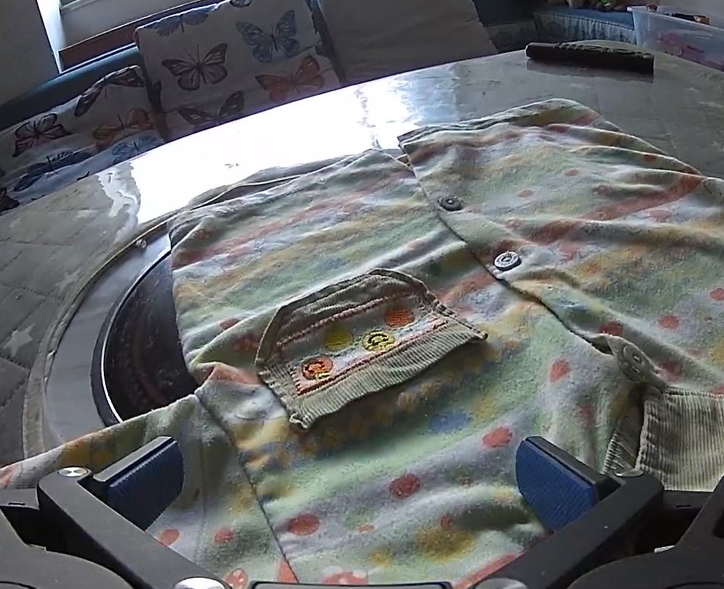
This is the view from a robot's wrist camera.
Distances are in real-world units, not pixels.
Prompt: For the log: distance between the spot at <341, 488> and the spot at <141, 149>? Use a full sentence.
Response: The distance separating the spot at <341, 488> and the spot at <141, 149> is roughly 59.4 inches.

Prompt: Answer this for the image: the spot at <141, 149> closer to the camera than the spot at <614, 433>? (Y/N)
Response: N.

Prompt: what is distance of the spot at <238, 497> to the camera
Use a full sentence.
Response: The spot at <238, 497> lies at roughly 6.1 inches from the camera.

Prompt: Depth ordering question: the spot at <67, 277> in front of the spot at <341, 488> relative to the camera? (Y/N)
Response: N.

